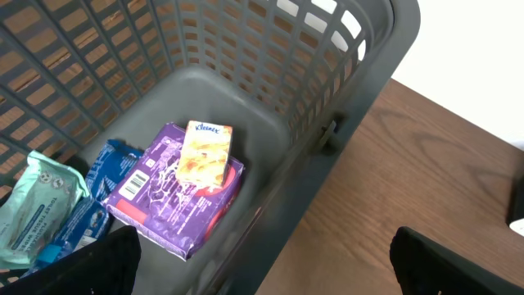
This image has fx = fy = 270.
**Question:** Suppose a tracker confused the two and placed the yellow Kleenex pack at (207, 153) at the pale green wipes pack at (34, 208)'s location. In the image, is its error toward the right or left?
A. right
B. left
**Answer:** B. left

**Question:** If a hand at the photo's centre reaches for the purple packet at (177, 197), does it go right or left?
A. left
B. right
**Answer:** A. left

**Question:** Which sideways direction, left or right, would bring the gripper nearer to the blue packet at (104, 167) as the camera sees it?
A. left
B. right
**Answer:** A. left

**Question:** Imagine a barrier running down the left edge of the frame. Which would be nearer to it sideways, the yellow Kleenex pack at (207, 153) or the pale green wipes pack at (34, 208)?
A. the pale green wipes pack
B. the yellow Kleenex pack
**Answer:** A. the pale green wipes pack

